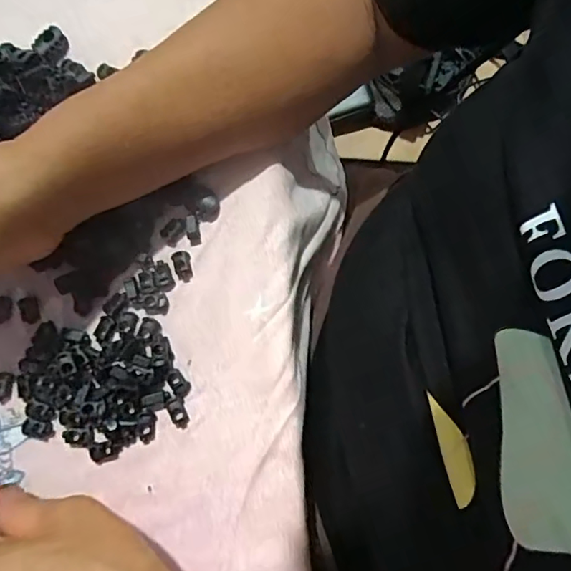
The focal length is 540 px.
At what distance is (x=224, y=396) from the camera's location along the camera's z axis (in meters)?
0.32

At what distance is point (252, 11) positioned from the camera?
0.29 meters

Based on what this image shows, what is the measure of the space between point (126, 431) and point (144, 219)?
4.89 inches

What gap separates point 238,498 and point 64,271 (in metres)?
0.17

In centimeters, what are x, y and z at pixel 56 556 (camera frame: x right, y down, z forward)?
(-9.3, 11.1, 23.7)

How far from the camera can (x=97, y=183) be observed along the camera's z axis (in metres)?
0.28

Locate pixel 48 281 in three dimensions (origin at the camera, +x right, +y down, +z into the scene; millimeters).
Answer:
(-140, -4, 331)

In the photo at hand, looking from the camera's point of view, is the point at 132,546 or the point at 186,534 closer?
the point at 132,546

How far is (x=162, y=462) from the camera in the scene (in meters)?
0.32

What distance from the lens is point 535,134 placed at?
8.14 inches

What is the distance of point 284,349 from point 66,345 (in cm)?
12.4

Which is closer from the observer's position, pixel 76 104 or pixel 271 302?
pixel 76 104

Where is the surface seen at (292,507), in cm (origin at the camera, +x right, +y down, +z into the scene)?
(0.5, 12.3, 30.8)

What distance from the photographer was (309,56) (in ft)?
0.98

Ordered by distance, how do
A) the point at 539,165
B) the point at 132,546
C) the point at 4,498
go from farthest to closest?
the point at 4,498 → the point at 132,546 → the point at 539,165

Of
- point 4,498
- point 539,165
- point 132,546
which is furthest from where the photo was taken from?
point 4,498

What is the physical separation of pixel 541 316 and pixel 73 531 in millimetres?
216

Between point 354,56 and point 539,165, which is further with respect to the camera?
point 354,56

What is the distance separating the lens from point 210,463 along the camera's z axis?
0.31 meters

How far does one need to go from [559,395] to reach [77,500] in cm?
21.9

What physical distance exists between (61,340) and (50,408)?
3.8cm

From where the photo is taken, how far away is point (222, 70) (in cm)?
28.7

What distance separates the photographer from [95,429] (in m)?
0.32
